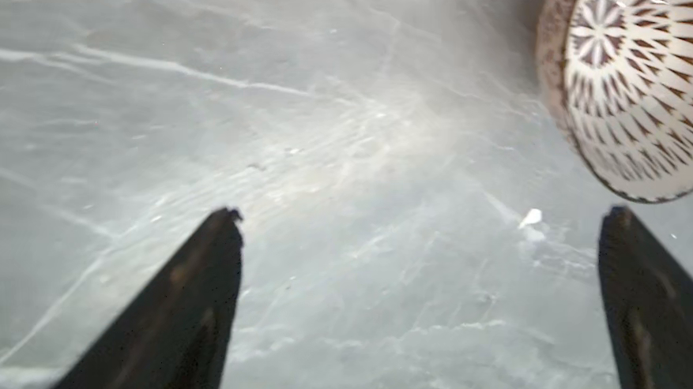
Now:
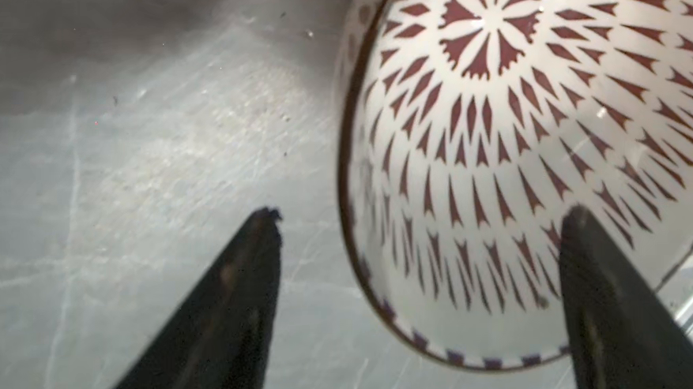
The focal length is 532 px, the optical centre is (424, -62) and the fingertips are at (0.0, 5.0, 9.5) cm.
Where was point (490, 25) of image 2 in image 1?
[597, 35]
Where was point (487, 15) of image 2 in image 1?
[596, 28]
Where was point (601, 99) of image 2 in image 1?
[657, 96]
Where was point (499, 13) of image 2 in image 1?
[603, 30]
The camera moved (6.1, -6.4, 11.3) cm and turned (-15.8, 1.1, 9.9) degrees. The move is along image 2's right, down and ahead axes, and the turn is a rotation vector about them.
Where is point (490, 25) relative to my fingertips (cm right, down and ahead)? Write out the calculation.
Match in image 1: (597, 35)
Lens distortion: small
With the camera's turn undone = (597, 35) rotated by (15.8, -1.1, -9.9) degrees = (586, -142)
Disparity in y = -142 - 25 = -167 px
Pixels from centre = -142 - (-62) = -80 px
Depth = (focal length * move down - pixels from centre * move ahead) / disparity = (532 * (-6.4) - (-80) * 11.3) / (-167) = (-3404.8 - (-904)) / (-167) = -2500.8 / (-167) = 15.0 cm
Right of the camera ≈ 1.9 cm
Down from the camera ≈ 2.3 cm
From the fingertips = (right, down, depth) - fingertips = (1.9, 2.3, 15.0) - (0.0, 5.0, 9.5) = (1.9, -2.7, 5.5) cm
Between the fingers? no
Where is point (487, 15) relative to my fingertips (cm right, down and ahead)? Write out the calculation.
Match in image 1: (596, 28)
Lens distortion: small
With the camera's turn undone = (596, 28) rotated by (15.8, -1.1, -9.9) degrees = (585, -149)
Disparity in y = -149 - 15 = -164 px
Pixels from centre = -149 - (-62) = -87 px
Depth = (focal length * move down - pixels from centre * move ahead) / disparity = (532 * (-6.4) - (-87) * 11.3) / (-164) = (-3404.8 - (-983.1)) / (-164) = -2421.7 / (-164) = 14.8 cm
Right of the camera ≈ 1.7 cm
Down from the camera ≈ 2.0 cm
From the fingertips = (right, down, depth) - fingertips = (1.7, 2.0, 14.8) - (0.0, 5.0, 9.5) = (1.7, -3.0, 5.3) cm
Between the fingers? no
